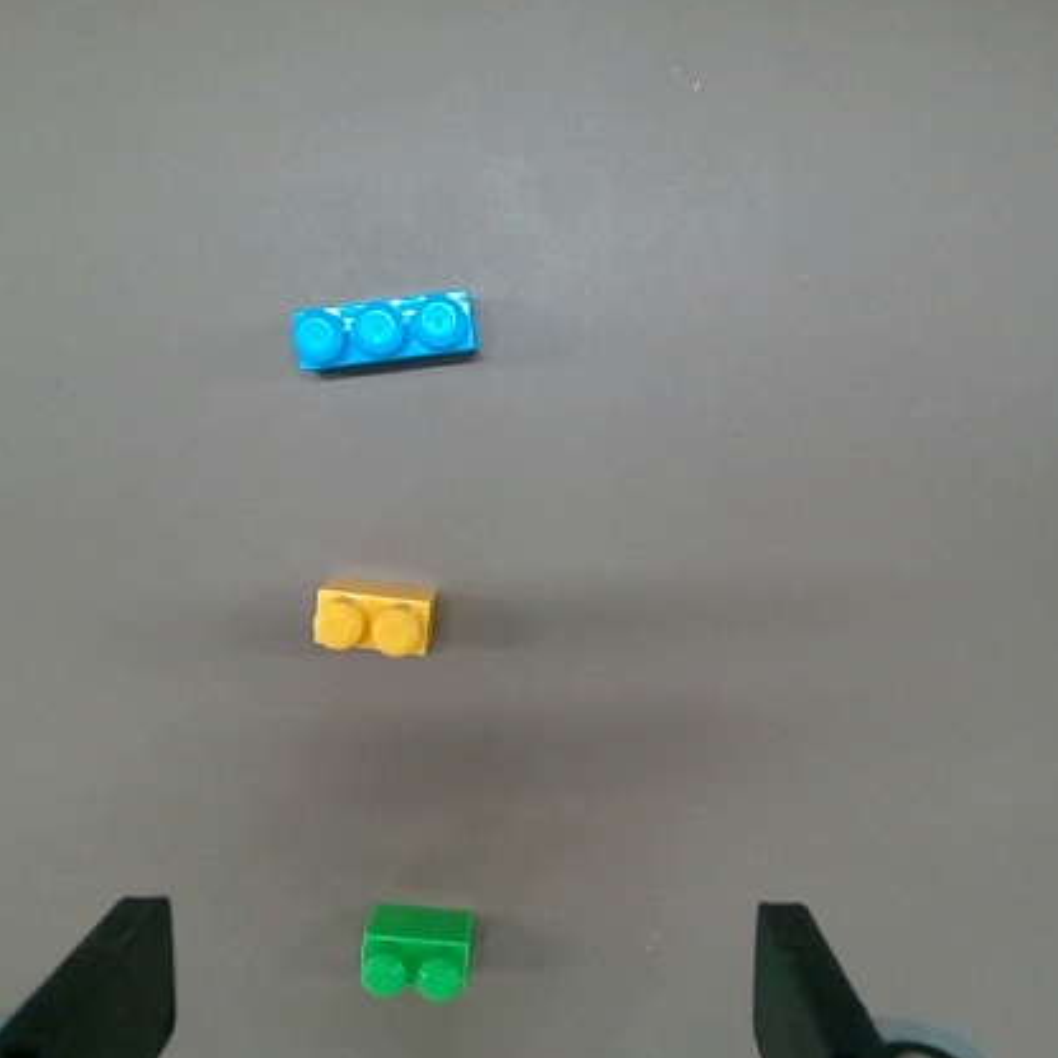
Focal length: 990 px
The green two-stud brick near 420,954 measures 4.7 cm across.
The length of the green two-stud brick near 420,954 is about 6.5 cm.
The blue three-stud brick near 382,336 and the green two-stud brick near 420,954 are 35.3 cm apart.
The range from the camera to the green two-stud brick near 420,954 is 57.4 cm.
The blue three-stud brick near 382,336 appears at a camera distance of 51.1 cm.
